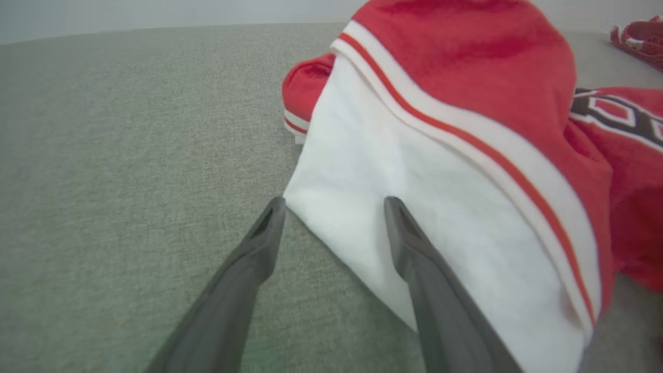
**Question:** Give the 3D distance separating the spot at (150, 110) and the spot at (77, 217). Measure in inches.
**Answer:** 2.8 in

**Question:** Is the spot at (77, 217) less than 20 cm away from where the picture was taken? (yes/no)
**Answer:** Yes

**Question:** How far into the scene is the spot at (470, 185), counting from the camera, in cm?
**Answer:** 8.8 cm

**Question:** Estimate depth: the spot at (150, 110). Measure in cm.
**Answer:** 14.8 cm

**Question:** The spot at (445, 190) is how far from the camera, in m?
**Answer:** 0.092 m

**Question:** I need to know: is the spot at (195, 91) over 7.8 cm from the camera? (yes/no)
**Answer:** Yes

